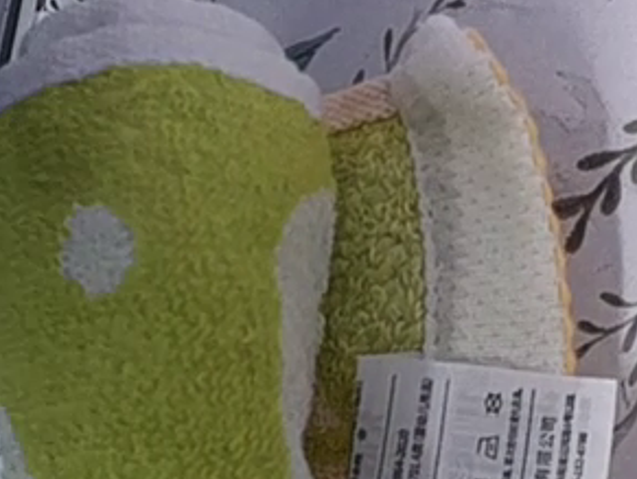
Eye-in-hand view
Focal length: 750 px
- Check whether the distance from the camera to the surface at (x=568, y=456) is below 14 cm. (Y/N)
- Y
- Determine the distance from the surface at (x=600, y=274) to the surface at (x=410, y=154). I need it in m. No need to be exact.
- Around 0.03 m.
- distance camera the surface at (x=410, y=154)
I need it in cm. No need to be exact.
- Roughly 11 cm from the viewpoint.
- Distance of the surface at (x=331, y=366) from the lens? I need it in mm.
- I'd estimate 110 mm.
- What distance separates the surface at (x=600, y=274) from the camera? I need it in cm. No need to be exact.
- 10 cm or so.
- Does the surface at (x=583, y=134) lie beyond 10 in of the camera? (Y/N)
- N
